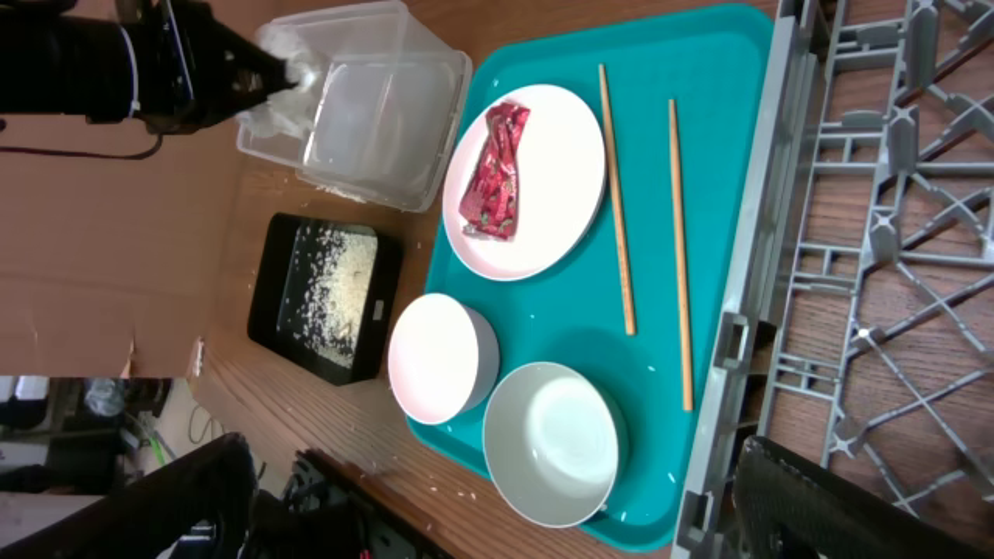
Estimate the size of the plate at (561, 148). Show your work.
True size ≈ 18.4 cm
Edges: (479, 274), (570, 92)
Size in the image = √((570 − 479)² + (274 − 92)²) = 203 px
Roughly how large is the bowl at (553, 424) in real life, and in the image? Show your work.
True size ≈ 11.3 cm
Edges: (517, 510), (583, 378)
Size in the image = √((583 − 517)² + (510 − 378)²) = 148 px
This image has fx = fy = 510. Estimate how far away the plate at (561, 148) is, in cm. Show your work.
Depth = focal length × true size / size in the image = 510 × 18.4 / 203 = 46.2 cm
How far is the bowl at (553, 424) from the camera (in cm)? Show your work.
Depth = focal length × true size / size in the image = 510 × 11.3 / 148 = 38.9 cm
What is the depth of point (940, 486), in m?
0.267
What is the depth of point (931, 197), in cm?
28.6
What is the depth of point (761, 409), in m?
0.316
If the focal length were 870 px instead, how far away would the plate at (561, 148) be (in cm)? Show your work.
Depth = focal length × true size / size in the image = 870 × 18.4 / 203 = 78.9 cm
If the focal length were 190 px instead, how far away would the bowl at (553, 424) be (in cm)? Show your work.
Depth = focal length × true size / size in the image = 190 × 11.3 / 148 = 14.5 cm
